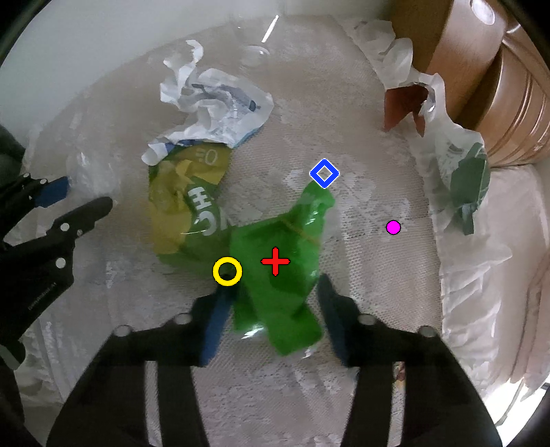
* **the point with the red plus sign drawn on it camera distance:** 3.4 in.
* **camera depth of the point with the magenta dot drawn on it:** 4.7 in.
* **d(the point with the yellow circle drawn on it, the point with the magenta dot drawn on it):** 4.1 in.
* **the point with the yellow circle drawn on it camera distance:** 4.5 in.
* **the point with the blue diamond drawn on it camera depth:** 4.9 in.
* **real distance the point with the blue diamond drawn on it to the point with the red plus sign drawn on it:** 2.7 in.
